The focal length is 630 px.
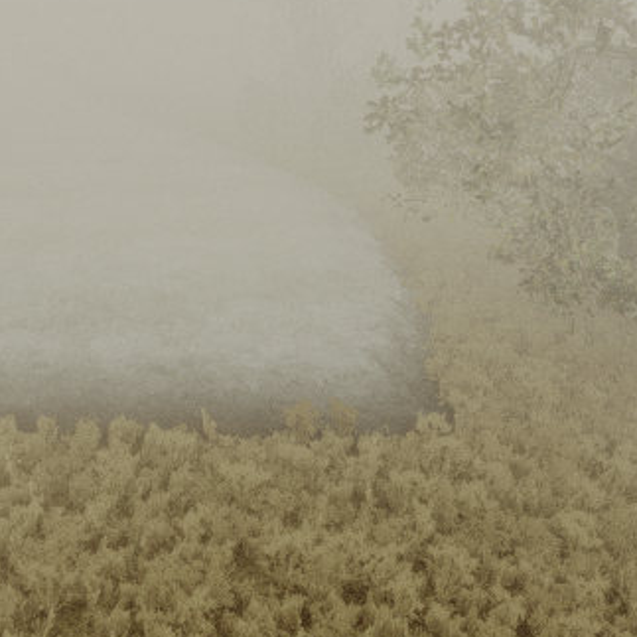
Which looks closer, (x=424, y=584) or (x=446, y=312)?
(x=424, y=584)

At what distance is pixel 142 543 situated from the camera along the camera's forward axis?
778 cm

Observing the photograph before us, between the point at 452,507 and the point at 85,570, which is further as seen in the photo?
the point at 452,507

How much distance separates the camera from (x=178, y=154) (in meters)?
31.9

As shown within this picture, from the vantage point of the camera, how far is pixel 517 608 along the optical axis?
24.4ft

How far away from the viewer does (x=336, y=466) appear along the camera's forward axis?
9812 millimetres

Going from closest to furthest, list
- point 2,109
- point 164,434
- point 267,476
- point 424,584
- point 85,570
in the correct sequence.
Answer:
point 85,570, point 424,584, point 267,476, point 164,434, point 2,109

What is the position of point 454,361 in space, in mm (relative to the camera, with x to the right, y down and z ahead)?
(2653, 756, 12623)

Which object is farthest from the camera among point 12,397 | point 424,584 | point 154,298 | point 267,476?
point 154,298

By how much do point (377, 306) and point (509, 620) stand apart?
926cm

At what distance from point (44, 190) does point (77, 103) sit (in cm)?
2424

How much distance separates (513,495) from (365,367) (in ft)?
14.0

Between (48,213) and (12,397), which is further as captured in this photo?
(48,213)

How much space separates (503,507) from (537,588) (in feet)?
5.53

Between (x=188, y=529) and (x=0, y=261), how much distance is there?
11.0m

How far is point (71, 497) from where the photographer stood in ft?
27.4

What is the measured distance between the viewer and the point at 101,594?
7.33m

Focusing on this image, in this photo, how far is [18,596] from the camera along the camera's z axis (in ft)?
22.2

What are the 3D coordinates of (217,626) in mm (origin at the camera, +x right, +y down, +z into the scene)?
(-1063, 3158, 7214)

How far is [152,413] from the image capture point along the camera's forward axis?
10.5 metres

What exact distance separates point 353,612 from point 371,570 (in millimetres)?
823

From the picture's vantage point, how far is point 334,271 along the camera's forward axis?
59.7ft
